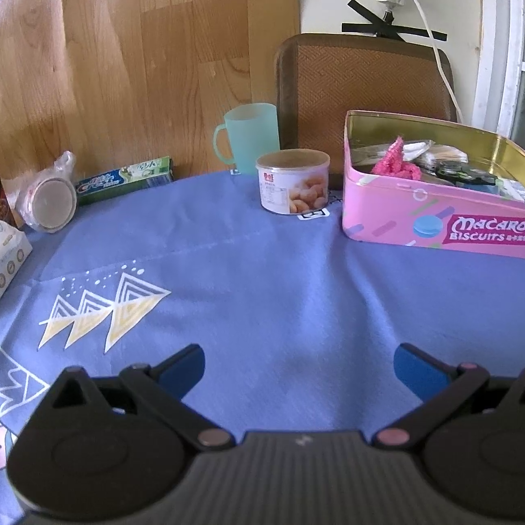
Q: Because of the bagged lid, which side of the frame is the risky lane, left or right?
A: left
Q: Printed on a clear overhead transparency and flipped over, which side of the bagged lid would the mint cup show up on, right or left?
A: left
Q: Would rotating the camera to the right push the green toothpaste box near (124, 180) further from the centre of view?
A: yes
